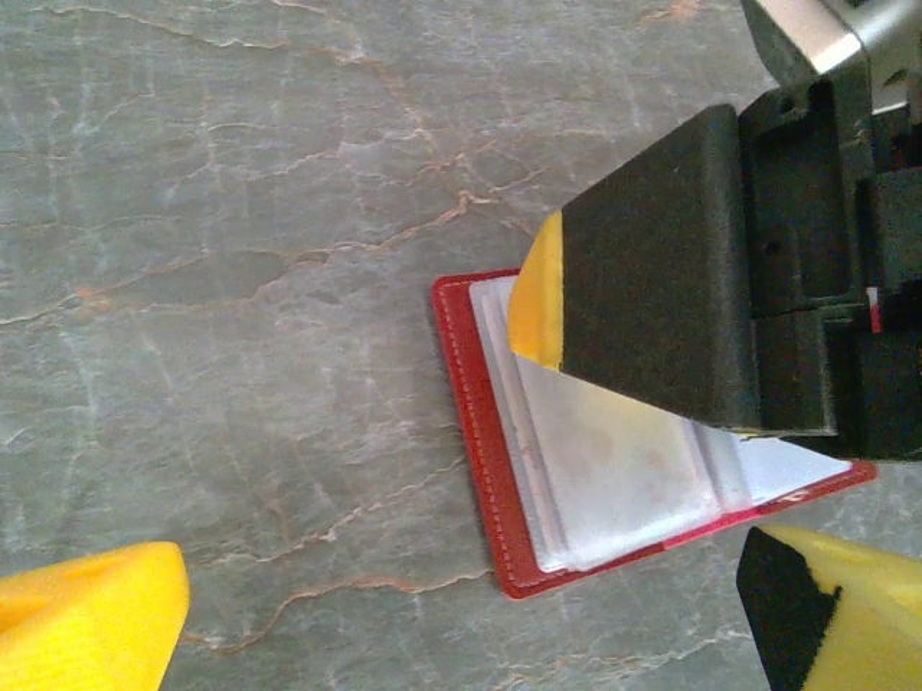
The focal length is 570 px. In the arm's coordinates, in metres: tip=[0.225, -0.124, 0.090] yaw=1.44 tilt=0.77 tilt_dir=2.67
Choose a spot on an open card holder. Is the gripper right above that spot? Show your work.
Open card holder: pixel (620, 461)
Where the gripper would land: (380, 531)
Error right in the picture ≈ 0.077 m
Error up in the picture ≈ 0.020 m
Picture right, in the arm's axes = (cos(yaw), sin(yaw)) = (cos(1.44), sin(1.44)) = (0.130, 0.991)
Picture up, in the arm's axes = (-sin(yaw), cos(yaw)) = (-0.991, 0.130)
Move = error right × picture right + error up × picture up = 0.077 × (0.130, 0.991) + 0.020 × (-0.991, 0.130) = (-0.010, 0.079) m
Goal = tip + move = (0.225, -0.124) + (-0.010, 0.079) = (0.215, -0.045) m
Distance to move = √((-0.010)² + 0.079²) = 0.080 m
Lined up (within 0.02 m)? 0.080 ≥ 0.02, so no
